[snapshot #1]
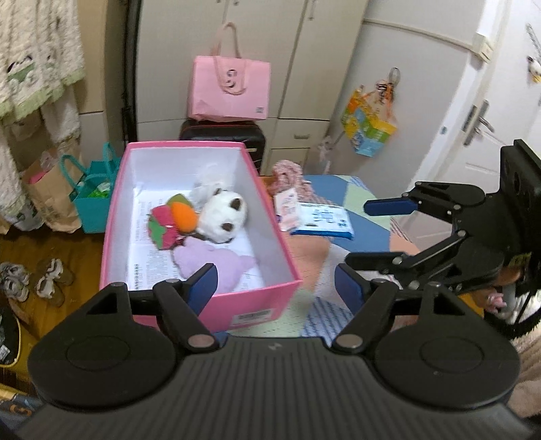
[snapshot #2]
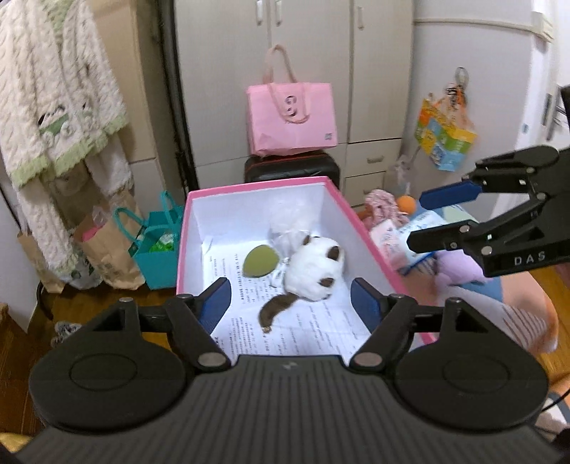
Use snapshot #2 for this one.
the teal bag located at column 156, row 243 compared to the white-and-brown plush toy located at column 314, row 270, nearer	The white-and-brown plush toy
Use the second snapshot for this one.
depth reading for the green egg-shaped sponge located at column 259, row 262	359 mm
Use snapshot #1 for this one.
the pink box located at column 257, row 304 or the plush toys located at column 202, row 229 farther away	The plush toys
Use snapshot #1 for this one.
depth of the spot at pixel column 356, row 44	1117 mm
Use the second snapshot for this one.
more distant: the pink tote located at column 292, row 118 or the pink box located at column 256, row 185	The pink tote
